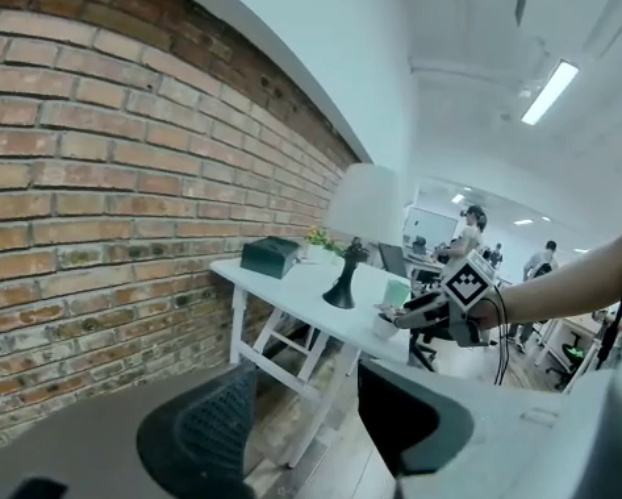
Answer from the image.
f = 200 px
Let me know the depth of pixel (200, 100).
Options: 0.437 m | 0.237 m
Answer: 0.437 m
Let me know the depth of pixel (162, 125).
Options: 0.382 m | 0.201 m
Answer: 0.382 m
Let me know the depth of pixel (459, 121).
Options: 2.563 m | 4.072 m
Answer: 2.563 m
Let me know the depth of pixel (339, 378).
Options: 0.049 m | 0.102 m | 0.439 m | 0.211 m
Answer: 0.439 m
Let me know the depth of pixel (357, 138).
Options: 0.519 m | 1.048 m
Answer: 1.048 m
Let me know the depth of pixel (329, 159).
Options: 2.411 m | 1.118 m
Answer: 1.118 m
